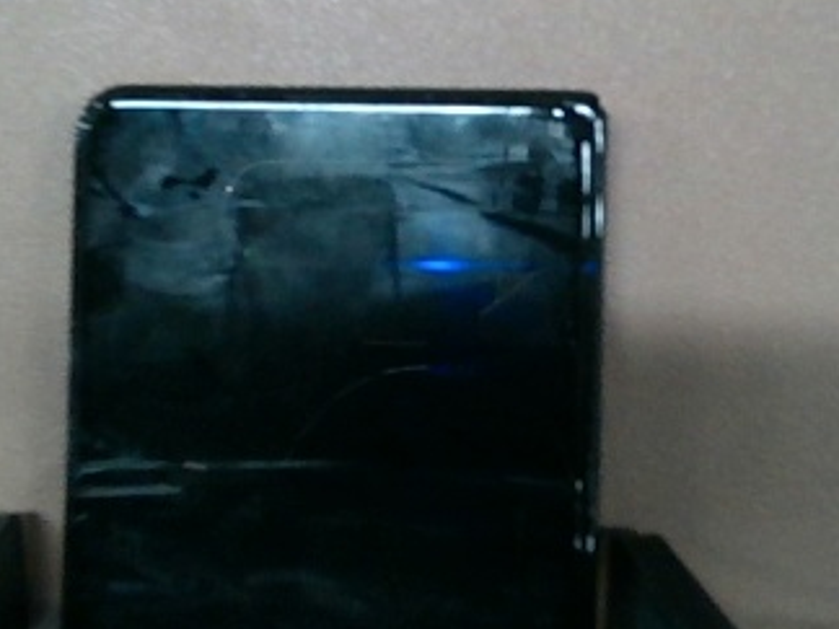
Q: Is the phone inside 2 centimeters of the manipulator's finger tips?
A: no
